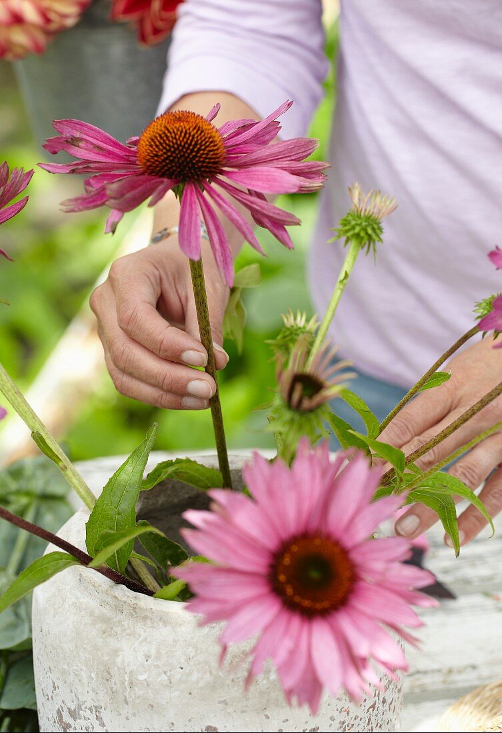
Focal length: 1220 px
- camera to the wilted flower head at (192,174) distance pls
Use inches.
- Somewhere near 20 in.
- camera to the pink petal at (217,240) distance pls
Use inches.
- Somewhere near 20 in.
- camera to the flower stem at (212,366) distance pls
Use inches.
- Somewhere near 22 in.
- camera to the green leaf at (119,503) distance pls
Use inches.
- Somewhere near 22 in.
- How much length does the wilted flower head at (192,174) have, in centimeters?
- Looks like 12 cm.
